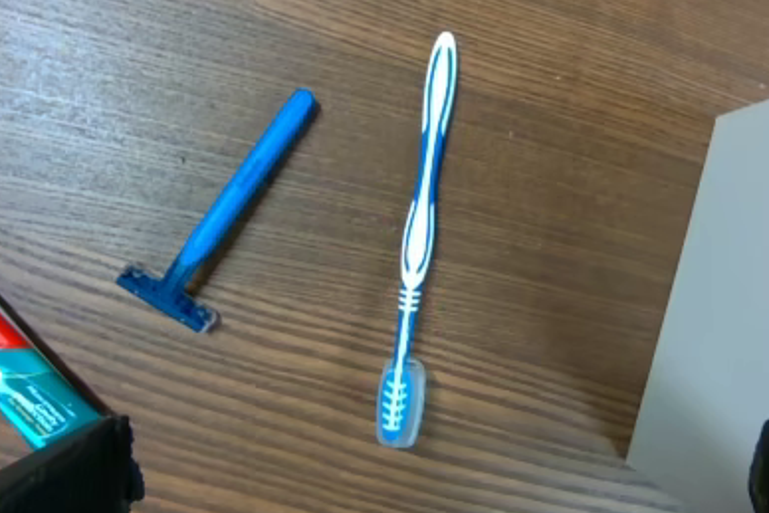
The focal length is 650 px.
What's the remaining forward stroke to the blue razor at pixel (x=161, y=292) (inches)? around 6.0 in
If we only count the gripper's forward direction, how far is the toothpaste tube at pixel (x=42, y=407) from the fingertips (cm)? around 12.4 cm
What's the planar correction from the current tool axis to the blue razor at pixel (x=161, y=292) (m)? 0.117 m left, 0.069 m down
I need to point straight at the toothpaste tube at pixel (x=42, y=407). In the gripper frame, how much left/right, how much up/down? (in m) 0.160 m left, 0.105 m down
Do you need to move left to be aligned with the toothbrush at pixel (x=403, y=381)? yes
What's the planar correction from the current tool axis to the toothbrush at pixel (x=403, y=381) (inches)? 0.7 in left, 4.3 in down
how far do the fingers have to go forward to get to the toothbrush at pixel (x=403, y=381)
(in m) around 0.146 m
